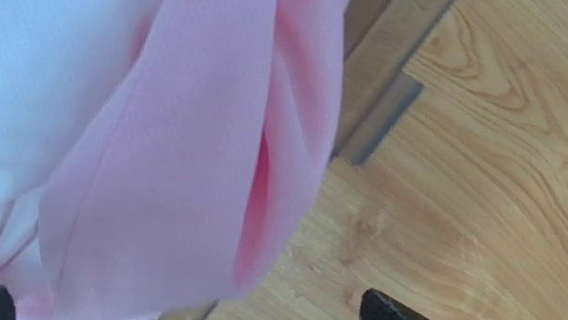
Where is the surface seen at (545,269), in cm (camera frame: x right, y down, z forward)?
(13.5, 5.8, 33.9)

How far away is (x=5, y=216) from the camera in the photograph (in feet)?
0.587

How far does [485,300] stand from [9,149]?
26.2 centimetres

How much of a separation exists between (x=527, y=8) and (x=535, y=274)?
133mm

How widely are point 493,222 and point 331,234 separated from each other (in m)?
0.083

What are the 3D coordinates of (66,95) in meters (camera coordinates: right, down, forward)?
(-0.059, -0.018, 0.162)

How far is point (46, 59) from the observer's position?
0.158 m

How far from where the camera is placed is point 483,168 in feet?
1.061

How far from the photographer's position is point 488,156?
1.060 feet

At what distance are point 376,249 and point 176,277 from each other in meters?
0.187

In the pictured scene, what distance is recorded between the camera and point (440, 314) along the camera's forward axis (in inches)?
13.05

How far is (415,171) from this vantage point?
31.6 centimetres

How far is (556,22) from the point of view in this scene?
31.9 centimetres

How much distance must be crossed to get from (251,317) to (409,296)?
3.26 inches

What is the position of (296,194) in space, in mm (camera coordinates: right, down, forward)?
(3, 9, 161)

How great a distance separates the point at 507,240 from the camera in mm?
332

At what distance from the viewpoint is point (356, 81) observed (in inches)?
11.97

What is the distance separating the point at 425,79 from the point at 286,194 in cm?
17.1
